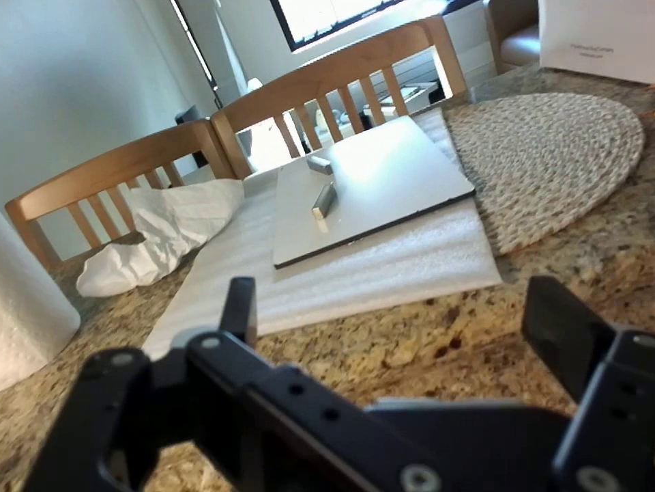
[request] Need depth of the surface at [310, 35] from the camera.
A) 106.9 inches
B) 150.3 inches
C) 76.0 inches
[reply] B
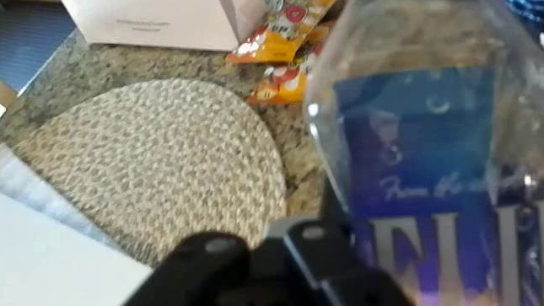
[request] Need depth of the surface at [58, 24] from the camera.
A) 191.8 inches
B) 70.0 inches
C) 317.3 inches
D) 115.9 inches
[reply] D
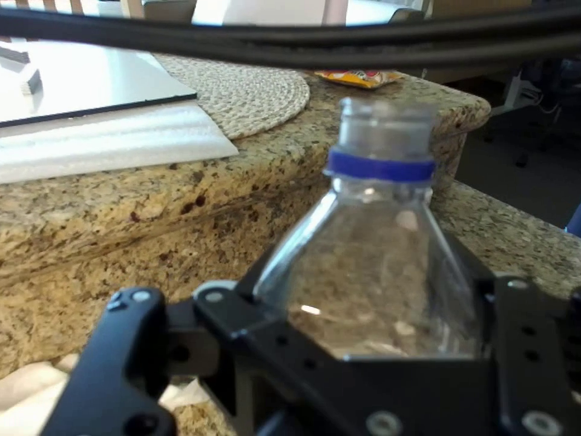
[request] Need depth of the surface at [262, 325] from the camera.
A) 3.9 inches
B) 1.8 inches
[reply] A
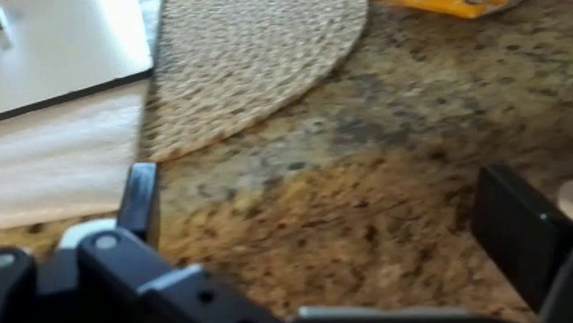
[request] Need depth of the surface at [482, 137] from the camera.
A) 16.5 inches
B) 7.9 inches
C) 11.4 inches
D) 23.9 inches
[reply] C
